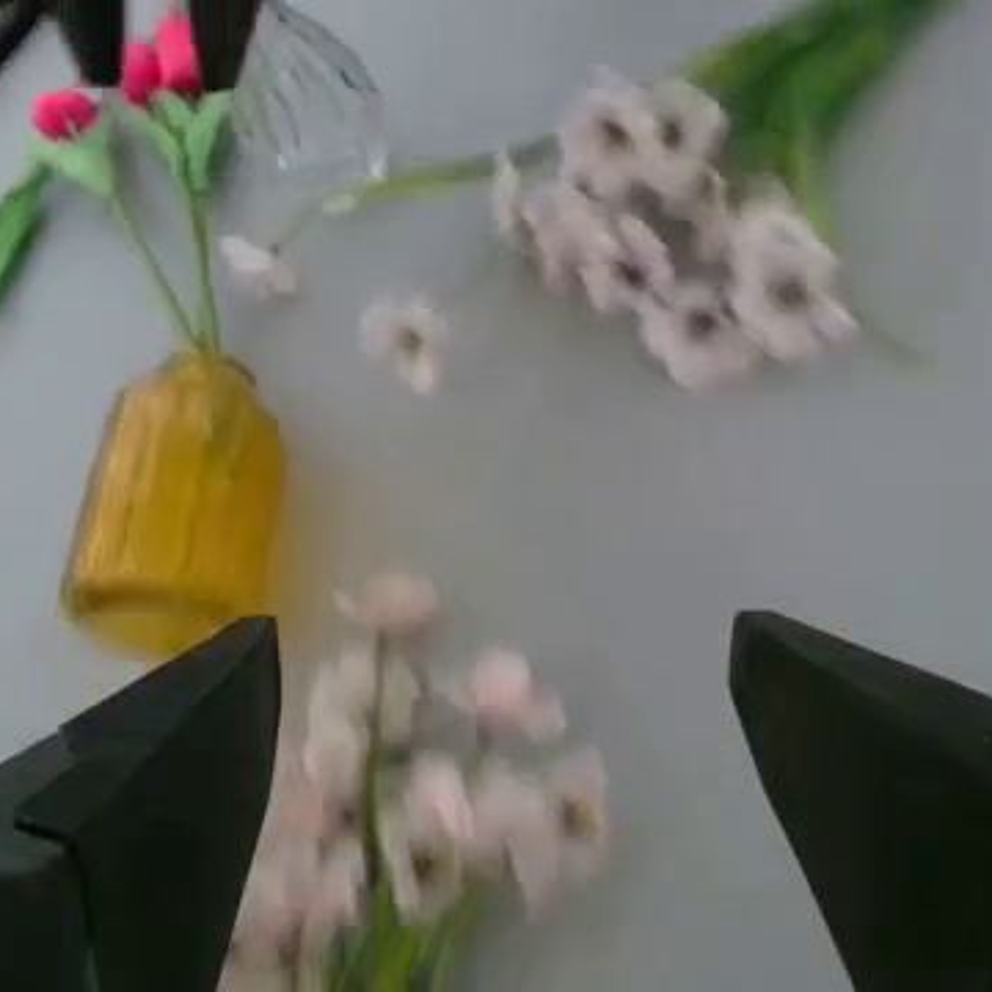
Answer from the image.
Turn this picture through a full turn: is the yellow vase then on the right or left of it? Left.
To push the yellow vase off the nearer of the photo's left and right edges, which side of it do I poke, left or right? Right.
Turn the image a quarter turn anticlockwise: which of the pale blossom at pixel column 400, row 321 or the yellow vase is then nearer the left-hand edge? The pale blossom.
